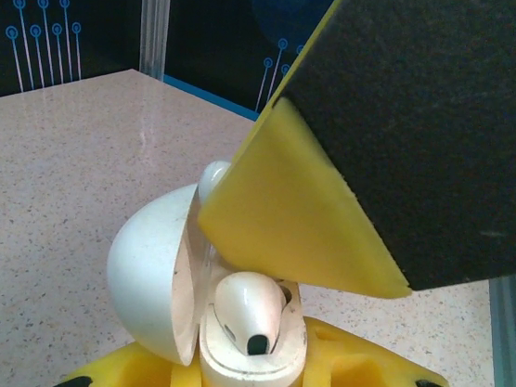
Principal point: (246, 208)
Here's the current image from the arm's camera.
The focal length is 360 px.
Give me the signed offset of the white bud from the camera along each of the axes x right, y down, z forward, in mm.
(0, 18, 63)
